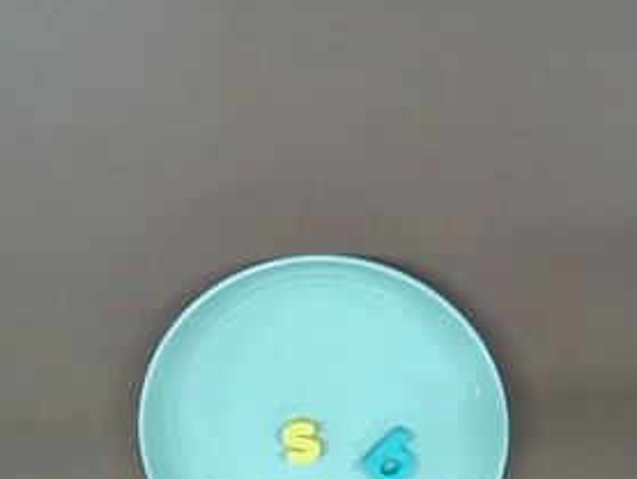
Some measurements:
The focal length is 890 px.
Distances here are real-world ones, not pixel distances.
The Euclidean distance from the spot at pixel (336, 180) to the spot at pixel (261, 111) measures 5.2 cm.
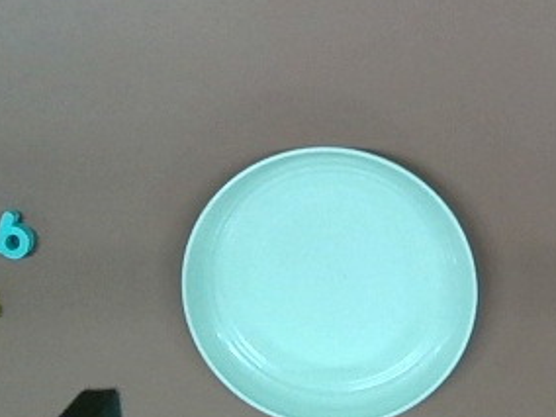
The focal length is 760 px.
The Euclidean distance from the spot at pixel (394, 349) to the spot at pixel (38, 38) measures 32.4 cm.
